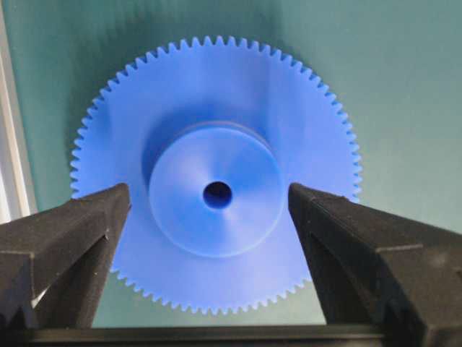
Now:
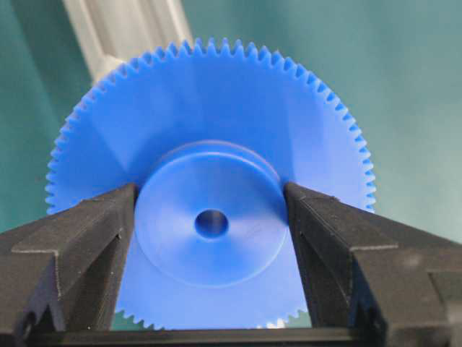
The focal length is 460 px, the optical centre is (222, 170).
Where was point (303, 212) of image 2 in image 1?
on the gripper
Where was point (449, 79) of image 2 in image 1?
out of view
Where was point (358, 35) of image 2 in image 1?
out of view
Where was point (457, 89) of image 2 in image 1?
out of view
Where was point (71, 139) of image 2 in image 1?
moved
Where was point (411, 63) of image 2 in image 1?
out of view
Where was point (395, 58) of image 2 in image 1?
out of view
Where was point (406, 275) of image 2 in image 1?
on the gripper
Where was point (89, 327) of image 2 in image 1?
on the gripper
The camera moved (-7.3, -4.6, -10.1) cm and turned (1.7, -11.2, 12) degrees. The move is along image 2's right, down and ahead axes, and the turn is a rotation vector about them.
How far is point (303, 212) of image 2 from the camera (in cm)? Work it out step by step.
In image 1: it moves with the camera, so can't triangulate
Estimated depth ≈ 13.6 cm
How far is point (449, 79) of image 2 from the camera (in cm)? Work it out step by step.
In image 1: out of view, so can't triangulate
Estimated depth ≈ 25.9 cm
